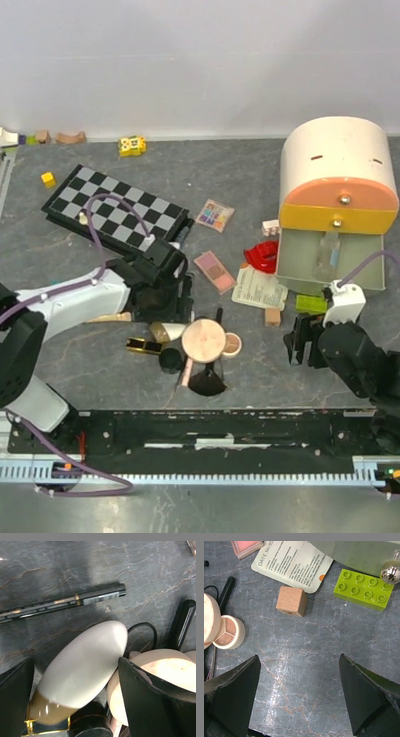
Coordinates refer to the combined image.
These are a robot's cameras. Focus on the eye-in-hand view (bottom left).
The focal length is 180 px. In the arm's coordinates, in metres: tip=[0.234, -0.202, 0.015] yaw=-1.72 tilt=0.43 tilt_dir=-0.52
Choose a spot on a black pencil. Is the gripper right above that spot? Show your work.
Black pencil: pixel (24, 611)
Spot straight below the gripper: (75, 661)
Offset right in the image ~ -0.035 m
Offset up in the image ~ 0.047 m
Image right, in the arm's axes = (cos(yaw), sin(yaw)) = (cos(-1.72), sin(-1.72)) = (-0.149, -0.989)
Image up, in the arm's axes = (-sin(yaw), cos(yaw)) = (0.989, -0.149)
Move = offset right * image right + offset up * image up = -0.035 * (-0.149, -0.989) + 0.047 * (0.989, -0.149) = (0.052, 0.028) m
Goal = tip + move = (0.234, -0.202) + (0.052, 0.028) = (0.286, -0.174) m
Distance to move = sqrt(0.052**2 + 0.028**2) = 0.059 m
Lined up (within 0.02 m)? 0.059 >= 0.02, so no
